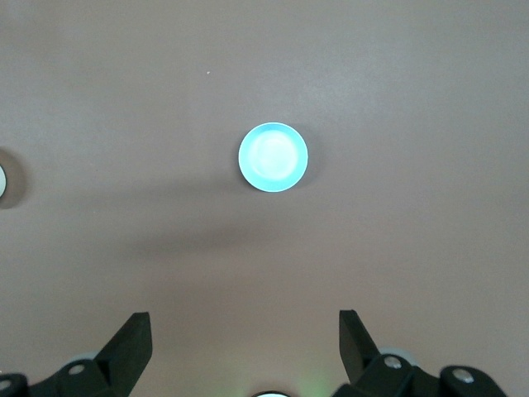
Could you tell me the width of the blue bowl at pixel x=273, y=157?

12.5cm, roughly.

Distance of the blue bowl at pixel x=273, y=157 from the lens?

Roughly 59.0cm from the viewpoint.

